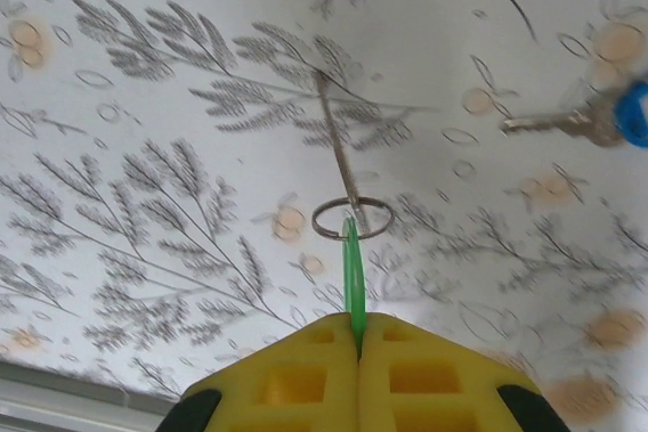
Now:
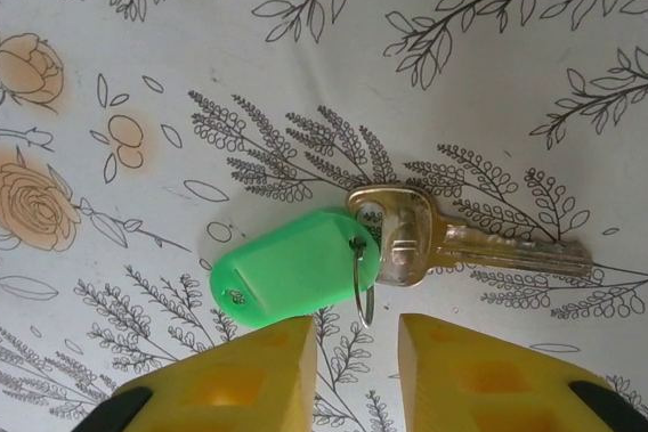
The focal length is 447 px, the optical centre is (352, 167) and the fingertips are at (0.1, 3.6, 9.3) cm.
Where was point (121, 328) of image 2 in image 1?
[36, 214]
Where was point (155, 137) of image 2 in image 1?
[49, 37]
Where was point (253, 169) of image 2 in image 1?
[127, 56]
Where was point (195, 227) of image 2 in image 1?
[88, 110]
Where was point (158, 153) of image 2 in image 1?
[52, 50]
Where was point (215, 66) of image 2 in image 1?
out of view
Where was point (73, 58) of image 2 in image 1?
out of view
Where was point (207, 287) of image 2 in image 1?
[103, 164]
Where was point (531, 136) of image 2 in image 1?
[311, 10]
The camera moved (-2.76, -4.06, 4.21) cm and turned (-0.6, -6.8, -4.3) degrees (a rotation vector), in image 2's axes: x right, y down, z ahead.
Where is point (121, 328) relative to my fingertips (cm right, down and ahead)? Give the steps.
In image 1: (36, 214)
Lens distortion: small
Corrected for the turn = (36, 214) rotated by (0.6, 6.8, 4.3) degrees = (108, 186)
Parallax in y = 186 - 328 = -142 px
Pixels from centre = 186 - 167 = 19 px
Depth = (focal length * move down - pixels from centre * move ahead) / parallax = (447 * (-4.06) - 19 * 4.21) / (-142) = (-1814.82 - 79.99) / (-142) = -1894.81 / (-142) = 13.3 cm
Right of the camera: about -7.0 cm
Down from the camera: about 4.9 cm
From the fingertips = (right, down, depth) - fingertips = (-7.0, 4.9, 13.3) - (0.1, 3.6, 9.3) = (-7.1, 1.3, 4.0) cm
Between the fingers? no
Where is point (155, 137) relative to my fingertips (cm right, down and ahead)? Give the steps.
In image 1: (49, 37)
Lens distortion: small
Corrected for the turn = (49, 37) rotated by (0.6, 6.8, 4.3) degrees = (130, 22)
Parallax in y = 22 - 137 = -115 px
Pixels from centre = 22 - 167 = -145 px
Depth = (focal length * move down - pixels from centre * move ahead) / parallax = (447 * (-4.06) - (-145) * 4.21) / (-115) = (-1814.82 - (-610.45)) / (-115) = -1204.37 / (-115) = 10.5 cm
Right of the camera = (x - centre x) * depth / focal length = (155 - 352) * 10.5 / 447 = -4.6 cm
Down from the camera = (y - centre y) * depth / focal length = (137 - 167) * 10.5 / 447 = -0.7 cm
From the fingertips = (right, down, depth) - fingertips = (-4.6, -0.7, 10.5) - (0.1, 3.6, 9.3) = (-4.7, -4.3, 1.2) cm
Between the fingers? no
